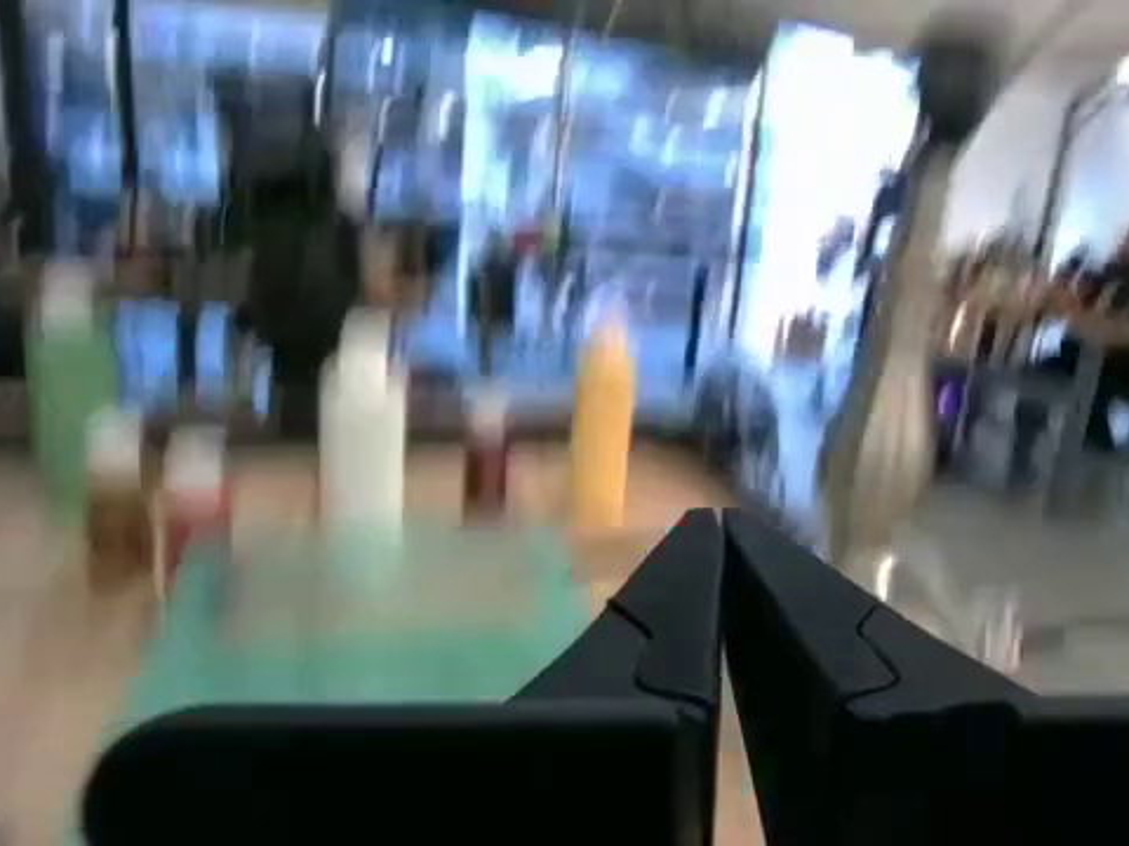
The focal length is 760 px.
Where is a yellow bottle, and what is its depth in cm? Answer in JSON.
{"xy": [605, 377], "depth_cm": 60.7}
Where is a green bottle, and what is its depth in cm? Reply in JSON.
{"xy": [71, 353], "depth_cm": 49.8}
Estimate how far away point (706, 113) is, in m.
3.690
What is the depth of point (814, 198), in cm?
379.7
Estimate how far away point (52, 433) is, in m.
0.511
